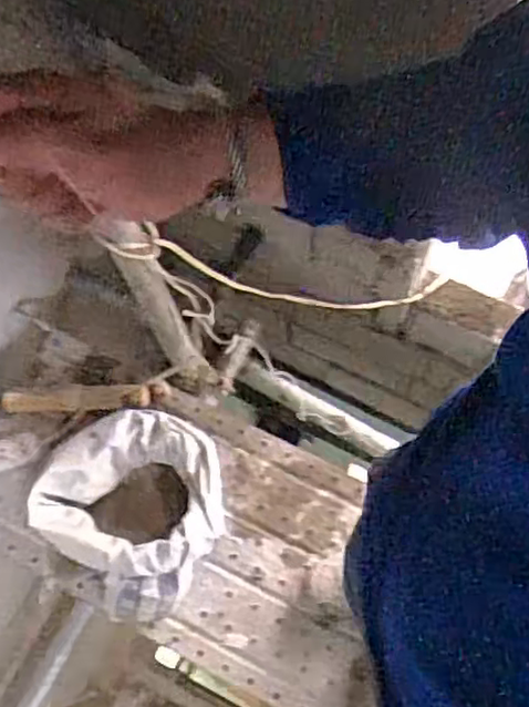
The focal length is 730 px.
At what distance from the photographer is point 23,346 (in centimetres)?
149.9

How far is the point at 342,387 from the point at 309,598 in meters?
0.972

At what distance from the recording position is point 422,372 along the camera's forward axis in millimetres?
2011

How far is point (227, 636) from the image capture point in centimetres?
132.5

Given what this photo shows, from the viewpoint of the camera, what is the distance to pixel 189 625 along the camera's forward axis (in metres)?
1.331

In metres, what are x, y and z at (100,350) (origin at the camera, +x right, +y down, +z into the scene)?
(-0.333, -0.006, 1.507)

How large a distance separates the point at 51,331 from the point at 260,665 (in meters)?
0.757

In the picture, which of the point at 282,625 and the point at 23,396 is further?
the point at 23,396

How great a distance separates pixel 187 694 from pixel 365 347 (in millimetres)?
1427

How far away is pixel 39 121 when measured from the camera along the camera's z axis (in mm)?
340

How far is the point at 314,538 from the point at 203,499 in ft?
0.755

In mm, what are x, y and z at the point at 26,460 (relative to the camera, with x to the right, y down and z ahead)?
(-451, 202, 1419)

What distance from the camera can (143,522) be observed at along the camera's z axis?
1.343m

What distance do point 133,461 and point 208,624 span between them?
32.4 cm

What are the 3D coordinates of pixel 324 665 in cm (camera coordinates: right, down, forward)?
(10.7, 54.6, 129.6)

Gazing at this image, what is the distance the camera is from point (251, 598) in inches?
52.81

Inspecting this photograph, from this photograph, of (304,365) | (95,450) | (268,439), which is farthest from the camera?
(304,365)

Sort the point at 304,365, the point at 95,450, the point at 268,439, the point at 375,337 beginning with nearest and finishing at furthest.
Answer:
1. the point at 95,450
2. the point at 268,439
3. the point at 375,337
4. the point at 304,365

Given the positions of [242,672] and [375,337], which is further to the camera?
[375,337]

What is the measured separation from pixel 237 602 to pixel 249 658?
3.81 inches

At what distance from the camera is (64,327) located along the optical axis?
1.534 metres

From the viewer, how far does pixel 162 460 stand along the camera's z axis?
131.6 centimetres

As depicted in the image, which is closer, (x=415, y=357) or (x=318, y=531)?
(x=318, y=531)
